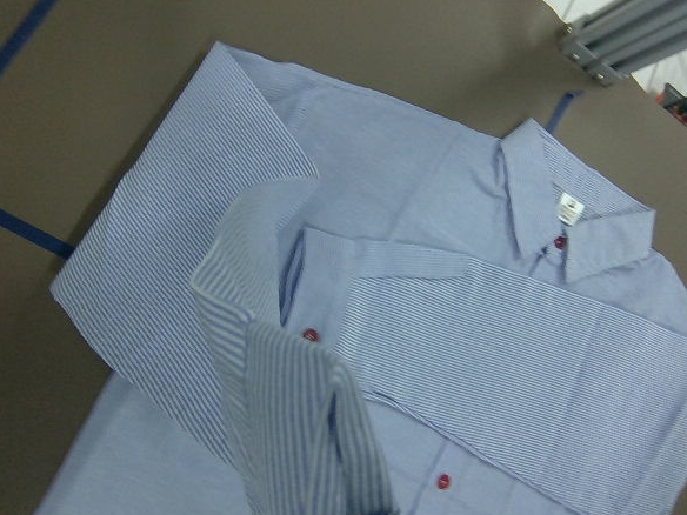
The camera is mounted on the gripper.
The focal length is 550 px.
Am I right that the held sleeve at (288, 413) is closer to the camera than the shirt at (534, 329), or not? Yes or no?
Yes
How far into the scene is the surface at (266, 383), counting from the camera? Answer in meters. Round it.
Approximately 0.19 meters
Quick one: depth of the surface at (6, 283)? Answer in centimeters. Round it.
Approximately 37 centimeters
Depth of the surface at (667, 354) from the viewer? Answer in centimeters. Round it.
Approximately 54 centimeters
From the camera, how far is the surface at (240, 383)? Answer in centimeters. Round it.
Approximately 21 centimeters
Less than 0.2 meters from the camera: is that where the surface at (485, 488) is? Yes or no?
No
